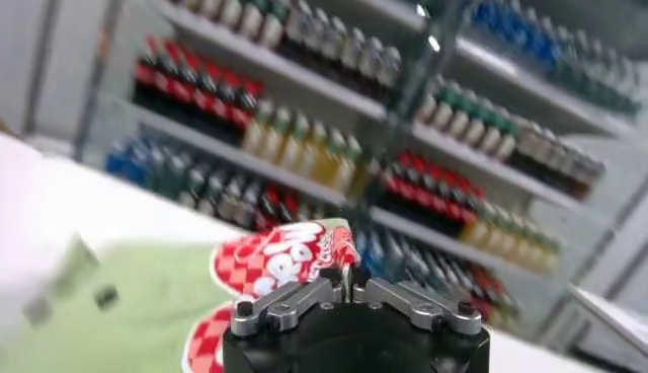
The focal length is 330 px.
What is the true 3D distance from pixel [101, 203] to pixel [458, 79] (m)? 1.410 meters.
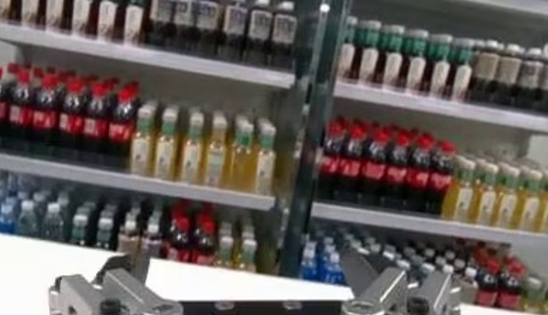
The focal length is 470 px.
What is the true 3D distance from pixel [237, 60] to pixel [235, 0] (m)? 0.168 meters.
